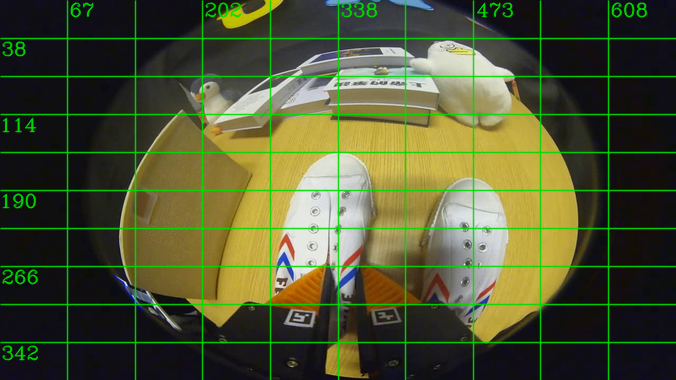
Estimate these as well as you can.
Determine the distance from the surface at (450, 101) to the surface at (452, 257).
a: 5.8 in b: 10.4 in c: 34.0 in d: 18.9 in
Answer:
b: 10.4 in
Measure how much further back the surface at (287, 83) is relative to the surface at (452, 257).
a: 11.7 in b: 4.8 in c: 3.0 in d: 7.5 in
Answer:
d: 7.5 in
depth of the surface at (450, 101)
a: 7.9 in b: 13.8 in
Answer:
a: 7.9 in
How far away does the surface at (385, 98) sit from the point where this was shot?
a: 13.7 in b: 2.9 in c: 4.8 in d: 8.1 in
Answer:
d: 8.1 in
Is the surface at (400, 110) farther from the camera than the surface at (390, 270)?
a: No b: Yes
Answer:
b: Yes
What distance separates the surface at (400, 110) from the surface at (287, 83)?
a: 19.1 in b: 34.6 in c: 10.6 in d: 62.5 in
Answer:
c: 10.6 in
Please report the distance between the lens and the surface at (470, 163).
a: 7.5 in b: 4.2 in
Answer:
a: 7.5 in
